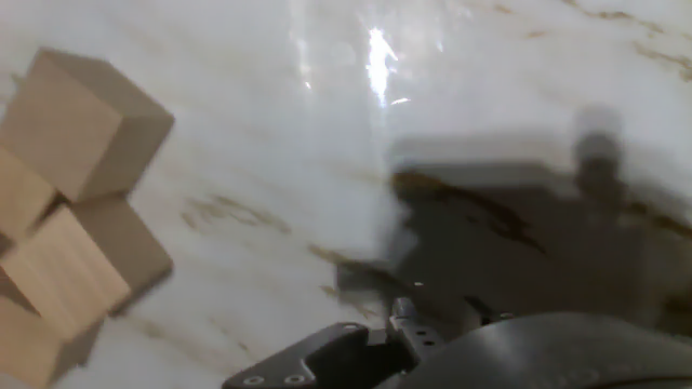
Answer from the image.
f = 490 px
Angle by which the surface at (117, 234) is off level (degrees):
88
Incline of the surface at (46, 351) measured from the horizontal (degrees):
2
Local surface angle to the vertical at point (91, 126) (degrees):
90
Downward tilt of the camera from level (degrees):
79
